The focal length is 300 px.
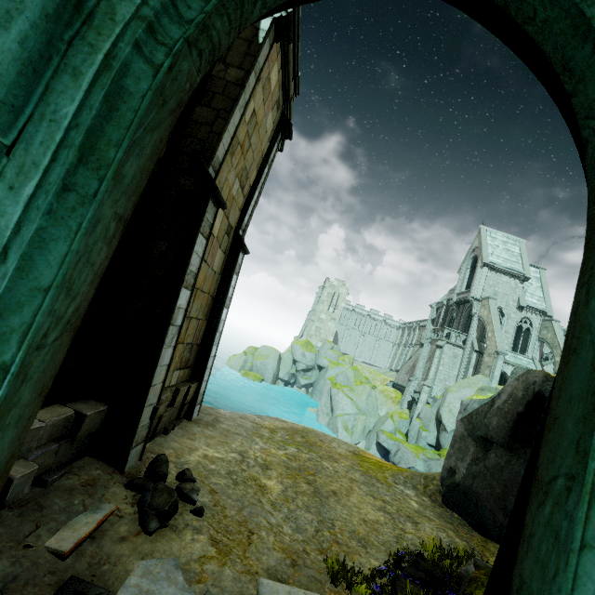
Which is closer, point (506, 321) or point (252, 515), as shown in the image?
point (252, 515)

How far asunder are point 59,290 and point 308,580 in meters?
6.02

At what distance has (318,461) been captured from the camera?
32.1 feet

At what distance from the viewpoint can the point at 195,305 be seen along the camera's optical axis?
812cm

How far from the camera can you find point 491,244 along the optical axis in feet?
115

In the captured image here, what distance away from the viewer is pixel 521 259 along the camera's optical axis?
1353 inches

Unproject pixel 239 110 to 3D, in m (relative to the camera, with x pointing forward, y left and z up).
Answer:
(6.90, 1.35, 4.34)

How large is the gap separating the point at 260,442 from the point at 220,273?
5.59 metres

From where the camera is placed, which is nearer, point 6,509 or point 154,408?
point 6,509

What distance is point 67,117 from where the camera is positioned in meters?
0.69

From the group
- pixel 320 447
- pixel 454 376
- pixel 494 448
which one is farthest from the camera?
pixel 454 376

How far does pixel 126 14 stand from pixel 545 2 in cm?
120

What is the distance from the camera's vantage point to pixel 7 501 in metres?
3.62

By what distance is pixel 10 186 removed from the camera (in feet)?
2.19

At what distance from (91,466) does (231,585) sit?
3.06 meters

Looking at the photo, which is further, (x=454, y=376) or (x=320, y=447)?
(x=454, y=376)

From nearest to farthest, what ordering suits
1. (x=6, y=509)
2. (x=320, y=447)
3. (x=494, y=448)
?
1. (x=6, y=509)
2. (x=494, y=448)
3. (x=320, y=447)

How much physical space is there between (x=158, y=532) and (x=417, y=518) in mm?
7048

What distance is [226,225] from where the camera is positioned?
8922 millimetres

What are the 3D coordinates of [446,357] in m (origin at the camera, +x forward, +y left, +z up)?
(32.47, -16.29, -6.54)

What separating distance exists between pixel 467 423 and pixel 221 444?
27.0 ft

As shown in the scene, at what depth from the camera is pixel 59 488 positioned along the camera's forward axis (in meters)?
4.43

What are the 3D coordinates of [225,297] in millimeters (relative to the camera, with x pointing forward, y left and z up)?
(9570, 2318, 15)
